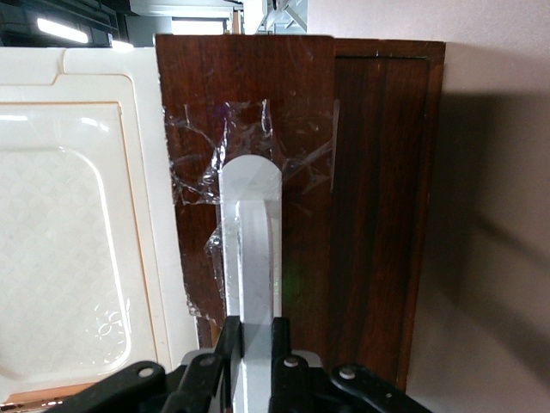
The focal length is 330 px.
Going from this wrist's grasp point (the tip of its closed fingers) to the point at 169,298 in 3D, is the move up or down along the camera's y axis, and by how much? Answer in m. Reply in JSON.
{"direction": "down", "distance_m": 0.025}

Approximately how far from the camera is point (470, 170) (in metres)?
0.236

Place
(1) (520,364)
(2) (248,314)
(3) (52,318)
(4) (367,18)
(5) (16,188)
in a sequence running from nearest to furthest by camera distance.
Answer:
(2) (248,314)
(1) (520,364)
(5) (16,188)
(3) (52,318)
(4) (367,18)

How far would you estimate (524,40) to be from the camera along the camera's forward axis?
186 millimetres

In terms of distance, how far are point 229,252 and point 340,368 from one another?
0.255ft

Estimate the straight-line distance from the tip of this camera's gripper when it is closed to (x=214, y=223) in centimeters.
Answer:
5.1

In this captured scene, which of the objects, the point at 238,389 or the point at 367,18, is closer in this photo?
the point at 238,389

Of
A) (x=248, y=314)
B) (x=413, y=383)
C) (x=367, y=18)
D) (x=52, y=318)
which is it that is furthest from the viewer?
(x=367, y=18)

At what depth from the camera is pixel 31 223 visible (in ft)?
0.871

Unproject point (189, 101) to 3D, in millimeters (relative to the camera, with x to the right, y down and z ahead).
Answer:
(-40, -49, 150)

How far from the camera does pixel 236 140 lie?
0.516ft

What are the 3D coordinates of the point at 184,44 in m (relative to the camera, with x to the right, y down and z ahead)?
(-0.040, -0.071, 0.142)

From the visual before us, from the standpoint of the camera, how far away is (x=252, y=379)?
6.01 inches

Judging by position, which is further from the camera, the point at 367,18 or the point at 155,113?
the point at 367,18

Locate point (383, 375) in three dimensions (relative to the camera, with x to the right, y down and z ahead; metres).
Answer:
(0.112, 0.173, 0.349)

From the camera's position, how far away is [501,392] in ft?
0.733

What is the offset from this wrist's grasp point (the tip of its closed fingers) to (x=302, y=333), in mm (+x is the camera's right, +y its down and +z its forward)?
(27, 20, 34)

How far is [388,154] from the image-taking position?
0.276m

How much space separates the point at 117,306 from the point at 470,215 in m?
0.298

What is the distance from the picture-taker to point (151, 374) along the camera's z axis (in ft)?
0.339

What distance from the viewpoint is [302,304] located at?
0.191 m

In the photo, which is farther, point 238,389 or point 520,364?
point 520,364

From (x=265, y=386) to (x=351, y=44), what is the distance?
0.234 m

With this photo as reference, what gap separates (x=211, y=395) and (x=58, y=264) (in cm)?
25.0

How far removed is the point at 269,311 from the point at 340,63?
19.3cm

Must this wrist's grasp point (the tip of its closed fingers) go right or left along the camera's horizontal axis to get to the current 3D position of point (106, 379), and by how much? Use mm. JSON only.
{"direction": "left", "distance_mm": 41}

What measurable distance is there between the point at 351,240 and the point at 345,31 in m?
0.320
